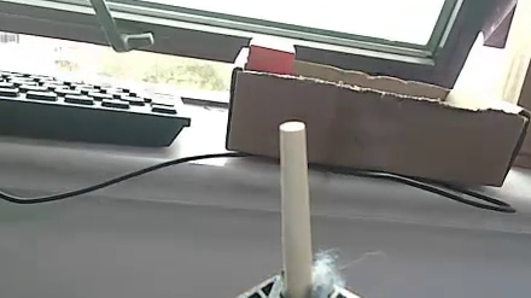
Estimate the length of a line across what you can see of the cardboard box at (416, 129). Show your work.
True span ≈ 18.6 cm
Edges: (231, 100), (520, 146)
Apparent span = √((520 - 231)² + (146 - 100)²) = 293 px
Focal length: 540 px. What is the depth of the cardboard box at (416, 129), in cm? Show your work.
Distance = focal length · true span / apparent span = 540 · 18.6 / 293 = 34.3 cm
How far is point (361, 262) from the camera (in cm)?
40.0
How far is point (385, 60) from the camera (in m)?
0.774
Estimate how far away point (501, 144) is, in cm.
34.9
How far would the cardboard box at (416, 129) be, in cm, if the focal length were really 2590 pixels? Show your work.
Distance = focal length · true span / apparent span = 2590 · 18.6 / 293 = 164.4 cm
